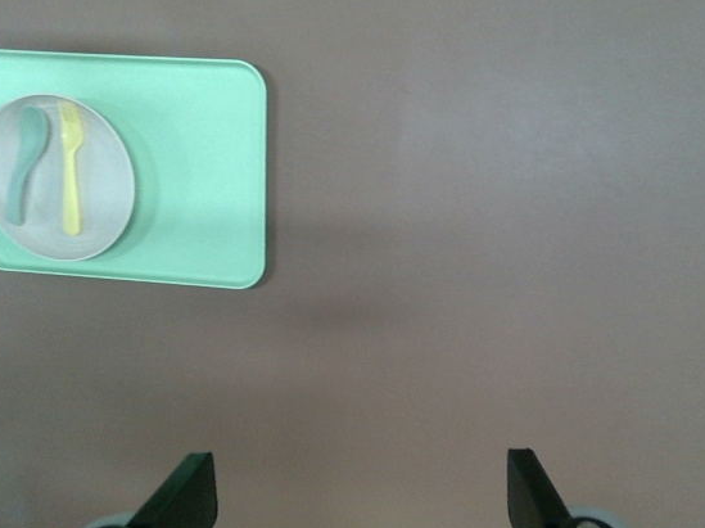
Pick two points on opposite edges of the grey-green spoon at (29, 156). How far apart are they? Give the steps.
Actual size ≈ 15.0 cm
Edges: (19, 225), (37, 107)
Size in the image = sqrt((37 - 19)^2 + (225 - 107)^2) = 119 px
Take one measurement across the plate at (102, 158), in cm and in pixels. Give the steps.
Actual size ≈ 20.1 cm
Edges: (57, 96), (57, 260)
Size in the image = 260 - 96 = 164 px
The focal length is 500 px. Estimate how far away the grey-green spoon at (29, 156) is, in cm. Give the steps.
Distance = focal length * actual size / size in the image = 500 * 15.0 / 119 = 63.0 cm
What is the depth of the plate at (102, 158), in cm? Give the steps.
Distance = focal length * actual size / size in the image = 500 * 20.1 / 164 = 61.3 cm
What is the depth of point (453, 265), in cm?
59.4
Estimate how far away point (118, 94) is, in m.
0.585
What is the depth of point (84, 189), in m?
0.612
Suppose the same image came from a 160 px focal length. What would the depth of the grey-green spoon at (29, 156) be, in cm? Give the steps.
Distance = focal length * actual size / size in the image = 160 * 15.0 / 119 = 20.2 cm
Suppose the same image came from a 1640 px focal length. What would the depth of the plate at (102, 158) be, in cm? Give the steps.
Distance = focal length * actual size / size in the image = 1640 * 20.1 / 164 = 201.0 cm
